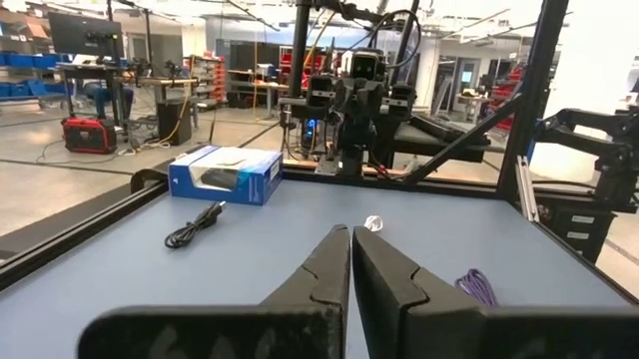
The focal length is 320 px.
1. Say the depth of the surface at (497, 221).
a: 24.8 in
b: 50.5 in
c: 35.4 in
a
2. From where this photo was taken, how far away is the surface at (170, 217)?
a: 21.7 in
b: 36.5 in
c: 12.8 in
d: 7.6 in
a
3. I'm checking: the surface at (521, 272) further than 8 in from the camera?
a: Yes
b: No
a
